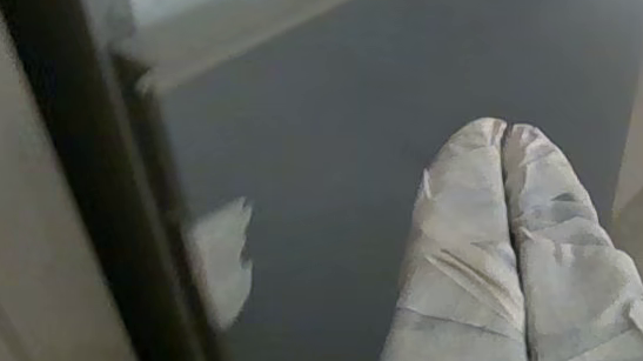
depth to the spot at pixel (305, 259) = 56.6cm
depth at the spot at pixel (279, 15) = 47.6cm
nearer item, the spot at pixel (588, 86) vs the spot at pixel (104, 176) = the spot at pixel (104, 176)
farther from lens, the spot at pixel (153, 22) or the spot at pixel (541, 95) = the spot at pixel (541, 95)
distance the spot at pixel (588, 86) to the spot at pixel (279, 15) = 45.5cm
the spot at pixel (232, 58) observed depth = 45.0cm
